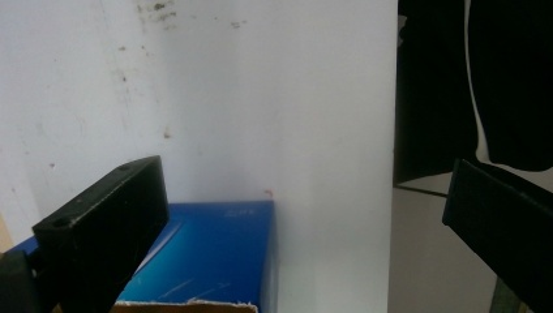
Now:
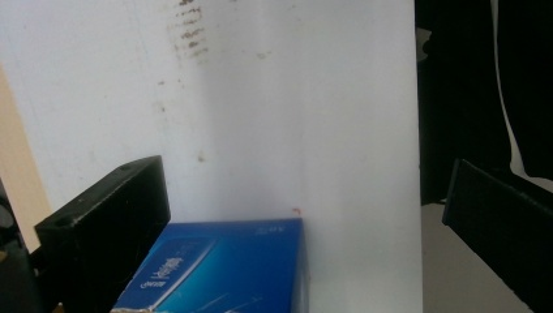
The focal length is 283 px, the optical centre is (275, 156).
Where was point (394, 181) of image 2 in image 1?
[368, 165]
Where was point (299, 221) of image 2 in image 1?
[270, 203]
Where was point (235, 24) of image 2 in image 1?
out of view
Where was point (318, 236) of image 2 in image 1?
[290, 219]
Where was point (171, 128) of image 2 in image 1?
[133, 100]
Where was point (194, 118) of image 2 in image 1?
[160, 90]
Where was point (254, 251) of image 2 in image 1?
[223, 234]
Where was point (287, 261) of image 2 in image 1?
[257, 245]
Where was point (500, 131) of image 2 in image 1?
[469, 119]
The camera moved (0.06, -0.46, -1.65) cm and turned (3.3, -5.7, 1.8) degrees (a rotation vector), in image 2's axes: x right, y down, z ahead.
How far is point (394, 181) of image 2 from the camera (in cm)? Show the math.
Same point in image 1: (368, 165)
Lens distortion: small
With the camera's turn undone = (368, 165) rotated by (-3.3, 5.7, -1.8) degrees = (401, 179)
Disparity in x = 401 - 394 = 7 px, too small to triangulate
Estimated depth: about 32.5 cm
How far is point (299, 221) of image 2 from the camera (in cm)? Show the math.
Same point in image 1: (270, 203)
Lens distortion: small
With the camera's turn undone = (270, 203) rotated by (-3.3, 5.7, -1.8) degrees = (300, 220)
Disparity in x = 300 - 299 = 1 px, too small to triangulate
Estimated depth: about 34.5 cm
